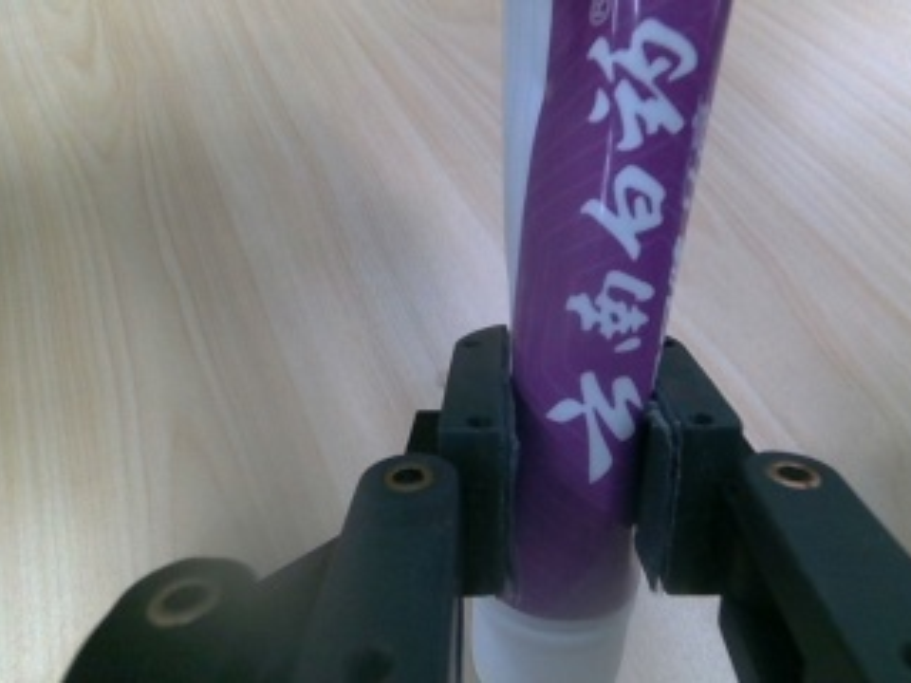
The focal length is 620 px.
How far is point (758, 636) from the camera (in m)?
0.067
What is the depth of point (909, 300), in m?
0.202
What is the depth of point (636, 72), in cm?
6.8
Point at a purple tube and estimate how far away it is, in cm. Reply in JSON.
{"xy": [633, 49], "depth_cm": 6.7}
